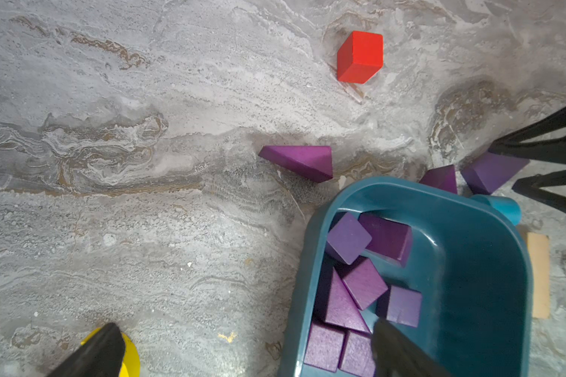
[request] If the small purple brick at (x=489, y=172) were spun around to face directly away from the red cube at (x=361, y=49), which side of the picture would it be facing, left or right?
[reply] Right.
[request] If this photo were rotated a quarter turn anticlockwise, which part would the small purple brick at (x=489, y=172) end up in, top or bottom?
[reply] Top.
